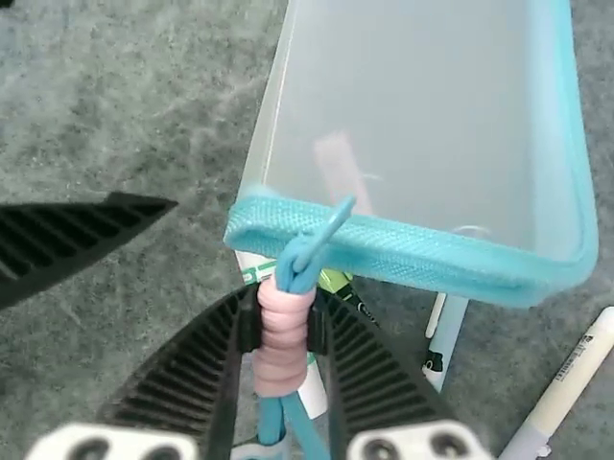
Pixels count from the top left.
* **measured depth of the slim white pen at (443, 335) (mm):** 202
* **the turquoise zip slider at (305, 254) camera range (mm):** 116
* **the ribbed pink pull charm at (283, 335) camera distance (mm):** 121
* **dist the ribbed pink pull charm at (283, 335) to the turquoise zip slider at (305, 254) (mm):** 24
* **measured depth of the point at (152, 300) (mm):** 197
* **the point at (102, 320) depth (from camera) (mm):** 195
* **direct distance the point at (70, 380)–the point at (206, 118) (mm):** 133
